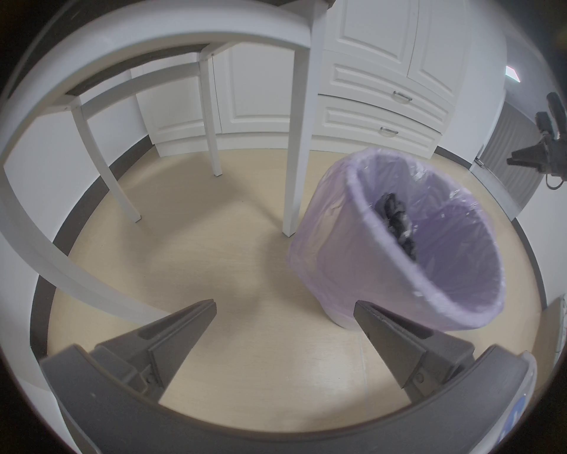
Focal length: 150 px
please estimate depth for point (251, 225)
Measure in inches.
15.4 inches.
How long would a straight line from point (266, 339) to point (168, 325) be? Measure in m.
0.238 meters.
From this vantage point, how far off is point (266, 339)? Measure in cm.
23.4 centimeters.
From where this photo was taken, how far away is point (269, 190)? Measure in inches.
19.2 inches.
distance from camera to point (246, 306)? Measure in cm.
26.8 centimeters.
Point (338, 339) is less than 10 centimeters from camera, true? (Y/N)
N.
